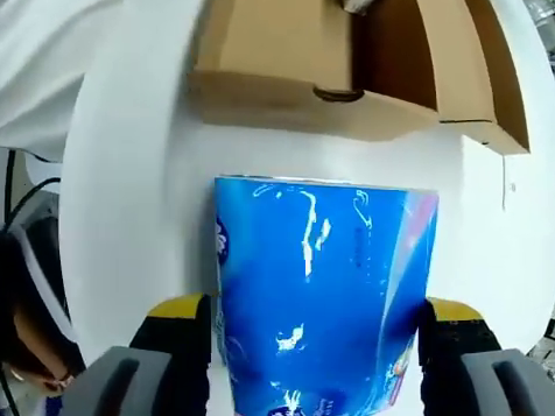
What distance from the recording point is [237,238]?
0.266 feet

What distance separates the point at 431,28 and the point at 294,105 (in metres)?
0.140

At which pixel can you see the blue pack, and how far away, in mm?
(322, 302), 83 mm

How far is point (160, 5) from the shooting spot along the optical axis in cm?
17.7

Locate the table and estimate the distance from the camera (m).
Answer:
[135, 185], 0.187 m

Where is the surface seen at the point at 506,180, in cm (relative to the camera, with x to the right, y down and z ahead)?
(36.7, -3.8, 26.7)

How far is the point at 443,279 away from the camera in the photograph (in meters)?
0.246

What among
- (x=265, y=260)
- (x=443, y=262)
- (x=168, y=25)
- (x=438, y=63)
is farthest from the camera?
(x=443, y=262)

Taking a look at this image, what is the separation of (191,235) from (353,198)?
6.01 inches

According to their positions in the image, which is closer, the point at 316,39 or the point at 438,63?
the point at 438,63

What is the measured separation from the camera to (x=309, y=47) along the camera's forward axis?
202 millimetres

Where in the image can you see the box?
(300,34)

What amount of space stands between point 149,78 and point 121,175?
3.60 inches

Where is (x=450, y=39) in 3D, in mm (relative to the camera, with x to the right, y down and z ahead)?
(158, -158, 146)

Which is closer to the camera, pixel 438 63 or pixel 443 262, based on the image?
pixel 438 63

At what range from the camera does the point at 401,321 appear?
90 mm

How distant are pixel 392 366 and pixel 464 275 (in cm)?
25.7

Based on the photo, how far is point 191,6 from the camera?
0.184 m

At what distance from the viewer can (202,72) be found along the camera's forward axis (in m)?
0.105

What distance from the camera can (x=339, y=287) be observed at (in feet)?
0.275
